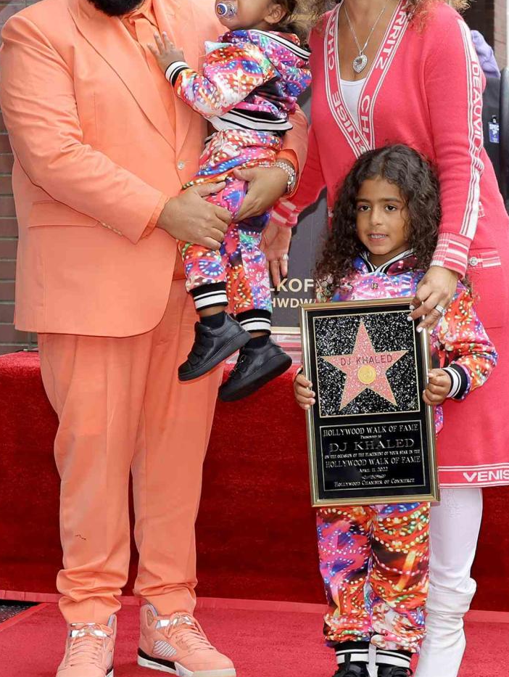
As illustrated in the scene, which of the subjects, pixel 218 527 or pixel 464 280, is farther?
pixel 218 527

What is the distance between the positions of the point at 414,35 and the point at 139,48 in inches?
30.0

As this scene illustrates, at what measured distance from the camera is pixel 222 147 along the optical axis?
334 cm

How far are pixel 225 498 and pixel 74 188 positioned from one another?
138 centimetres

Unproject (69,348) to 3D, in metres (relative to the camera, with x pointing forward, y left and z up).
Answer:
(3.43, 0.48, -0.03)

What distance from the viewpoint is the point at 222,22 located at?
3388 mm

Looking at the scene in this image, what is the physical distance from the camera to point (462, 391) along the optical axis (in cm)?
302

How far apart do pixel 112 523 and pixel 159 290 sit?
62 cm

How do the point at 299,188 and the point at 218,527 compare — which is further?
the point at 218,527

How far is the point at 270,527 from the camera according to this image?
13.8 ft

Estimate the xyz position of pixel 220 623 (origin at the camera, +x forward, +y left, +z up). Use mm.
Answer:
(4093, 105, -873)

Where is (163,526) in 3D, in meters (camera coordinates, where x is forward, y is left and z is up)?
(3.60, 0.25, -0.51)

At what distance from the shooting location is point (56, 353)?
11.3 feet

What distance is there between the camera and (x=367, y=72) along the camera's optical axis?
308cm

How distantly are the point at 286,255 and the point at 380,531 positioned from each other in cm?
88

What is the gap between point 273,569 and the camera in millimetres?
4240

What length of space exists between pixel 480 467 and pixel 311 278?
6.93 feet

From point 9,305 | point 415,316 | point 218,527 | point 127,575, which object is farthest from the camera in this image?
point 9,305

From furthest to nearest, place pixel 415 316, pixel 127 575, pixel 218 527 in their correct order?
pixel 218 527, pixel 127 575, pixel 415 316

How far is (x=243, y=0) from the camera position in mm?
3326

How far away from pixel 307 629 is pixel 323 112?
64.6 inches

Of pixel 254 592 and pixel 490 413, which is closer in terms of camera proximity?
pixel 490 413

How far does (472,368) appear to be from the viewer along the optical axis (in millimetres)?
3036
